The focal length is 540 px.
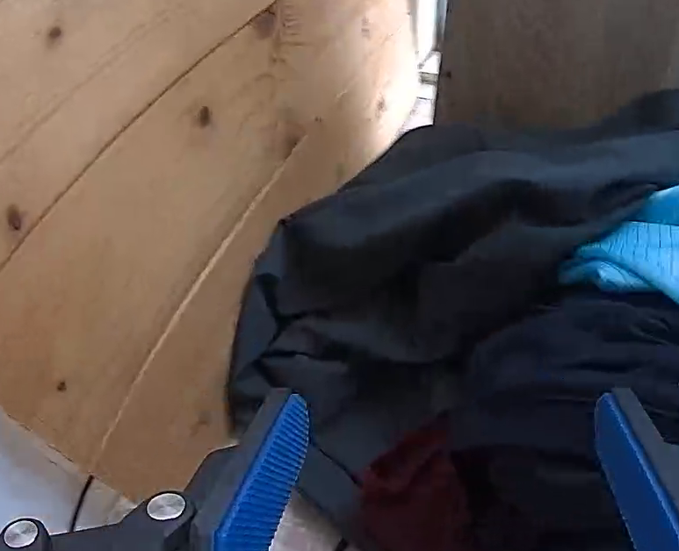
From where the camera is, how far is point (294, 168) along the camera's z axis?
34.4cm

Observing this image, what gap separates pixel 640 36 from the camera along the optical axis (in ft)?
1.085

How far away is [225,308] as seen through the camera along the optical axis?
0.974 ft

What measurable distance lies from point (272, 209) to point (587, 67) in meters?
0.263

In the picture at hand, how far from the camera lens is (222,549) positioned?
7.2cm

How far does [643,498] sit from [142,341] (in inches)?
8.64

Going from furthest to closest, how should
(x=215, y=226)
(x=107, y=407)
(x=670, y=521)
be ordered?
1. (x=215, y=226)
2. (x=107, y=407)
3. (x=670, y=521)

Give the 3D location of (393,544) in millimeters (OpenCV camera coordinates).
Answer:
(21, 128, 232)

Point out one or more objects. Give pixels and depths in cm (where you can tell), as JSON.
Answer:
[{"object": "dark red cloth", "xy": [408, 501], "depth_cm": 22.8}, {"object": "black garment", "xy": [584, 361]}, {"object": "dark grey garment", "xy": [479, 203], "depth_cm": 26.6}, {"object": "pale pine board", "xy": [110, 150]}]

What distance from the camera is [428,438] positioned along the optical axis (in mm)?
233

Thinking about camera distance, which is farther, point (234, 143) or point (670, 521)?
point (234, 143)

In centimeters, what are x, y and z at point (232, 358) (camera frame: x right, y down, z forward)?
(-6.3, 4.7, 30.5)

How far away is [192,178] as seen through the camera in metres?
0.261

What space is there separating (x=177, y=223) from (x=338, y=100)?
182 mm

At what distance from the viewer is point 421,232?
0.925 feet

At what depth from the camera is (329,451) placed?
10.80 inches

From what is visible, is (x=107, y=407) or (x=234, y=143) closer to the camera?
(x=107, y=407)

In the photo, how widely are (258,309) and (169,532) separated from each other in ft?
0.776
